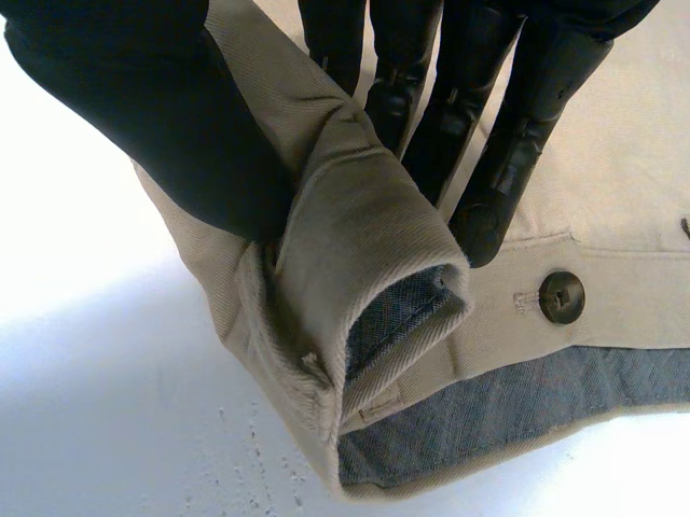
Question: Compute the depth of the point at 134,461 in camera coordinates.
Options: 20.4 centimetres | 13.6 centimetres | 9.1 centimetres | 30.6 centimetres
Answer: 13.6 centimetres

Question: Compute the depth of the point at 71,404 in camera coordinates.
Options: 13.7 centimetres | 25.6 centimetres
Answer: 13.7 centimetres

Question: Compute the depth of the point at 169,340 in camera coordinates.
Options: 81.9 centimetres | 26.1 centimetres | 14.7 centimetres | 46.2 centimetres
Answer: 14.7 centimetres

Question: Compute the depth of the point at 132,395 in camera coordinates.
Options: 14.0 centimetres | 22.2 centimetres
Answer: 14.0 centimetres

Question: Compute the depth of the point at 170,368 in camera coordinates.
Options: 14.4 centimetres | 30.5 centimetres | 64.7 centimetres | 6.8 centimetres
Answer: 14.4 centimetres

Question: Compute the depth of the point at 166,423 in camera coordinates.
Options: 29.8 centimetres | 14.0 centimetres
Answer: 14.0 centimetres

